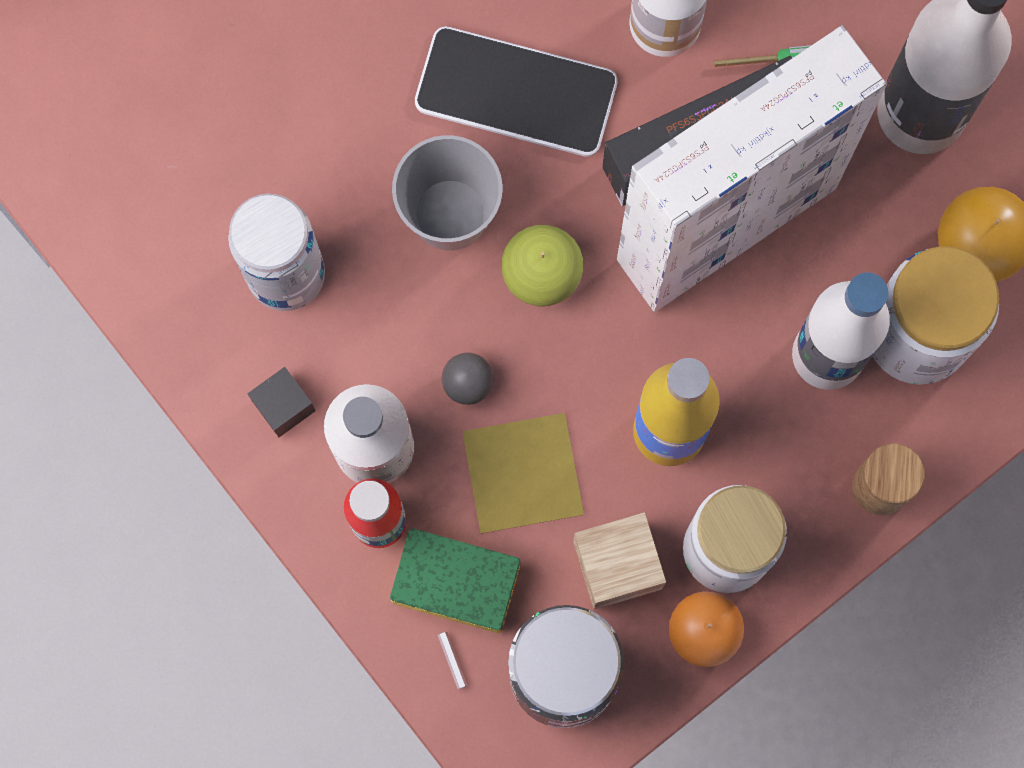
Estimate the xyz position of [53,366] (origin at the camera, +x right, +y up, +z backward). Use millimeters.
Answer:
(-522, 20, -2724)

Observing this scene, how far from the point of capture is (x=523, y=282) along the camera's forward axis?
193.9 cm

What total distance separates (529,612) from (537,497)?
9.4 centimetres

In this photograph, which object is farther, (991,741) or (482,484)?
(991,741)

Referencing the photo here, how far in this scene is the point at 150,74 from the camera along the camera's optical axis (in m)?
2.028

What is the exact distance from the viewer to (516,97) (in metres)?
2.014

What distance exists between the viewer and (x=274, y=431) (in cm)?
194.9

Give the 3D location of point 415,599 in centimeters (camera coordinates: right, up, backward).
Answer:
(-7.7, -17.2, -190.8)

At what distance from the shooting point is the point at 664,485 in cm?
196.1

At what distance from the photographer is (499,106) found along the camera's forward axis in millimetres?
2012

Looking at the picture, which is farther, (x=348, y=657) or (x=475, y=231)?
(x=348, y=657)

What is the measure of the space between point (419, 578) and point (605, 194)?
1.188 ft

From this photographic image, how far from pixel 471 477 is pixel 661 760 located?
0.784 m

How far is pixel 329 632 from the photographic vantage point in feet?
8.750

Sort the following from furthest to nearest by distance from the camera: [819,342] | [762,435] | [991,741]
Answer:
[991,741] → [762,435] → [819,342]

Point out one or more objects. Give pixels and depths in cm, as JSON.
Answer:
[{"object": "ball", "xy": [467, 378], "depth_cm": 193.5}, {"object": "bottle", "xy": [369, 434], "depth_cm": 182.0}]

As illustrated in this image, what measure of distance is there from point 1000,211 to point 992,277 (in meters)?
0.102

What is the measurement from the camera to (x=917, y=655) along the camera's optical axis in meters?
2.660
